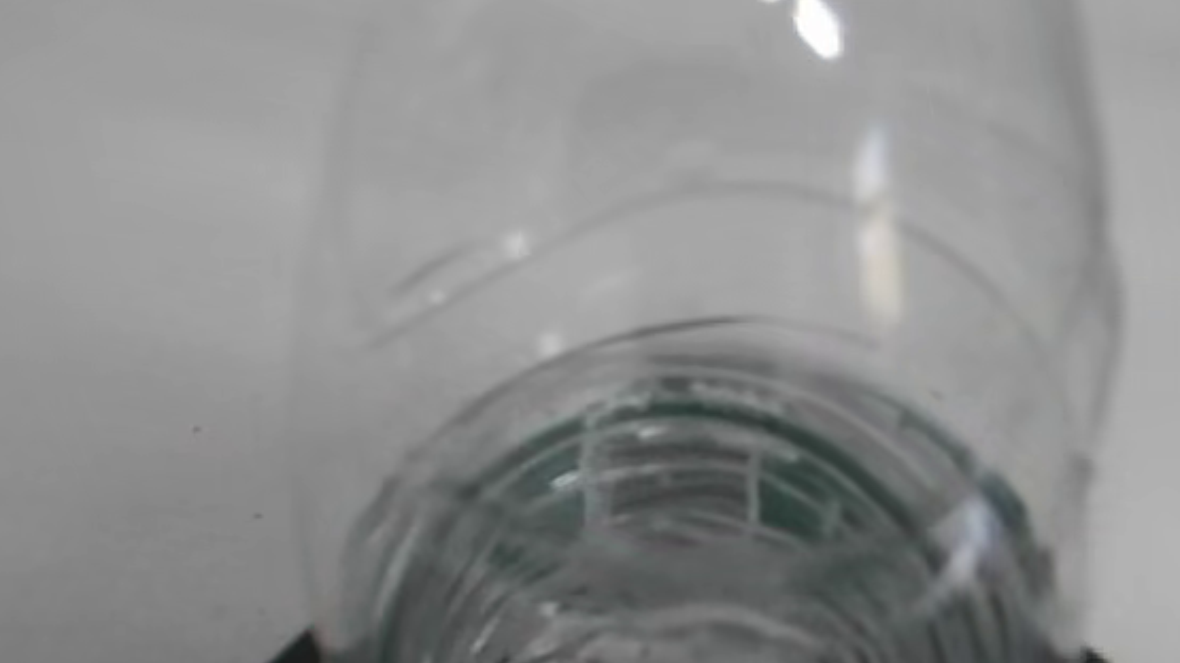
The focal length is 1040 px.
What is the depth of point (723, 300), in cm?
25.3
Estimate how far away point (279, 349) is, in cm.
22.7
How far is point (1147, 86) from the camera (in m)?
0.32
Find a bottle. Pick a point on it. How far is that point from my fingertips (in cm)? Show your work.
Where the fingertips would meet: pixel (678, 631), depth ≈ 12.0 cm
Bottle: pixel (709, 309), depth ≈ 24.9 cm
Ahead = object depth − fingertip depth = 24.9 − 12.0 = 12.9 cm
Right of the fingertips ≈ 1.0 cm
Down from the fingertips ≈ -3.9 cm
Distance = √(ahead² + right² + down²) = √(12.9² + 1.0² + (-3.9)²) = 13.5 cm
